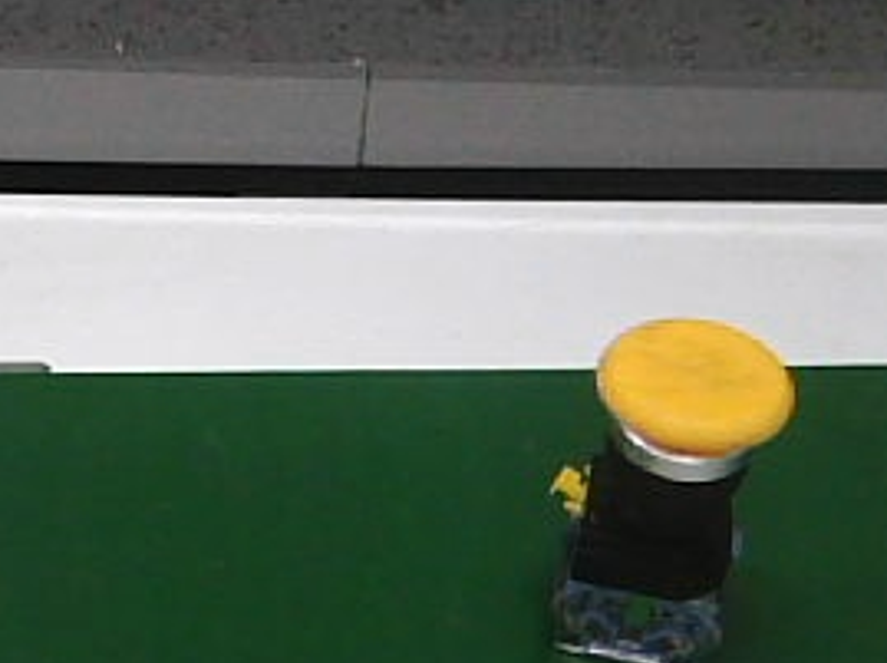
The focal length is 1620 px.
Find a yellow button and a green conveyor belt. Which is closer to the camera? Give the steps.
Yellow button: at (694, 387), depth ≈ 33.4 cm
Green conveyor belt: at (4, 595), depth ≈ 37.6 cm
Comparison: 33.4 < 37.6
Closer: yellow button
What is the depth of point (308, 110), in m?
0.593
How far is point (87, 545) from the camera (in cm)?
38.8
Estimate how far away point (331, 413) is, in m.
0.425
